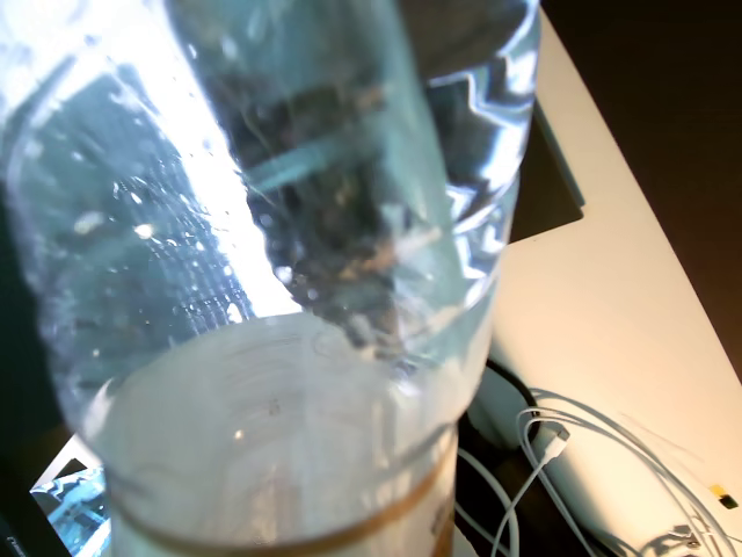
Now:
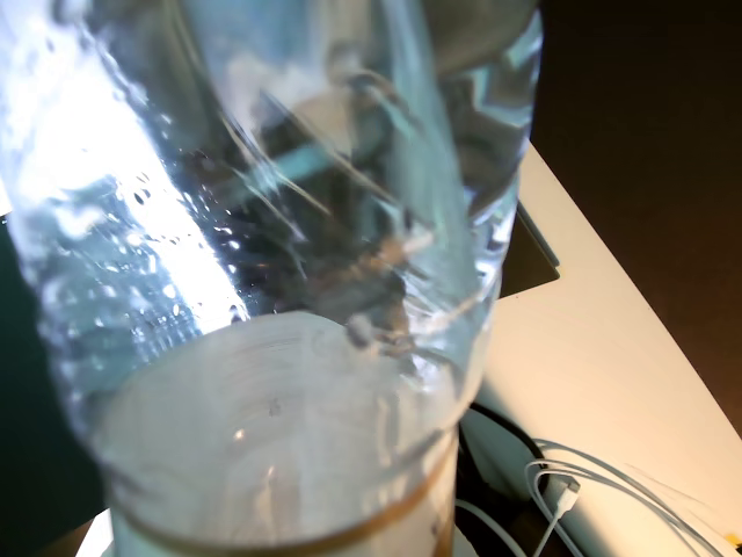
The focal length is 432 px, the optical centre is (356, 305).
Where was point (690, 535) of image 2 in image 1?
[674, 485]
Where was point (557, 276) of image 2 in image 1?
[580, 216]
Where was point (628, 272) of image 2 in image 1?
[655, 213]
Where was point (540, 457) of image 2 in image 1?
[534, 405]
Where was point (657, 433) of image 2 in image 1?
[657, 381]
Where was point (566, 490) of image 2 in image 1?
[555, 438]
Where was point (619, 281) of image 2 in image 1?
[644, 222]
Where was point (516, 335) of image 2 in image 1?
[527, 281]
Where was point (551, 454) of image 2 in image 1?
[545, 402]
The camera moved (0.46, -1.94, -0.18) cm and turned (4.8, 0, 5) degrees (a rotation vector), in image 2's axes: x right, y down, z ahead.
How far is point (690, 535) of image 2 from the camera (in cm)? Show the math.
In image 1: (674, 485)
Lens distortion: too large to triangulate
Depth by eye ≈ 22.6 cm
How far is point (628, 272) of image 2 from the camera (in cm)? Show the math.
In image 1: (655, 213)
Lens distortion: small
With the camera's turn undone = (655, 213) rotated by (-4.8, 0, -5) degrees = (643, 225)
Disparity in y = 225 − 272 = -47 px
Pixels from centre = 225 − 305 = -80 px
Depth = (focal length × move down − pixels from centre × move ahead) / disparity = (432 × (-1.94) − (-80) × (-0.18)) / (-47) = (-838.08 − 14.4) / (-47) = -852.48 / (-47) = 18.1 cm
